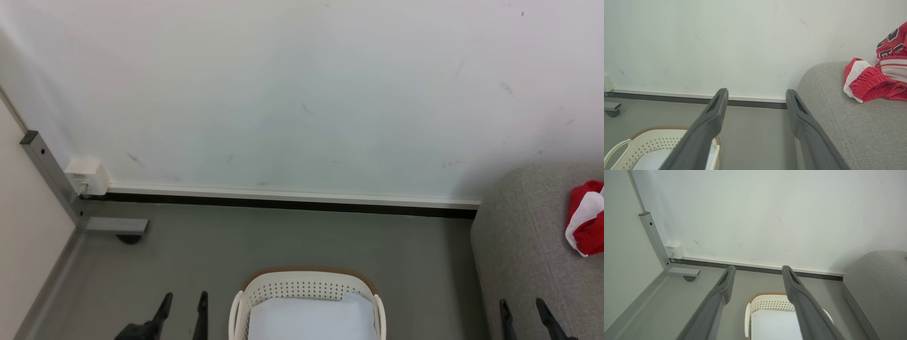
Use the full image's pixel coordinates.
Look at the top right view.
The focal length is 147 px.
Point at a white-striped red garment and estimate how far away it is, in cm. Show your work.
Pixel: (865, 84)
Endpoints: (897, 100), (903, 23)
Span in the image = sqrt((903 - 897)^2 + (100 - 23)^2) = 77 px
Actual span ≈ 14.1 cm
Distance = focal length * actual span / span in the image = 147 * 14.1 / 77 = 26.9 cm
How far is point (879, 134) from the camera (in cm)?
22.7
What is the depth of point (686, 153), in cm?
6.1
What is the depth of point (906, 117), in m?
0.237
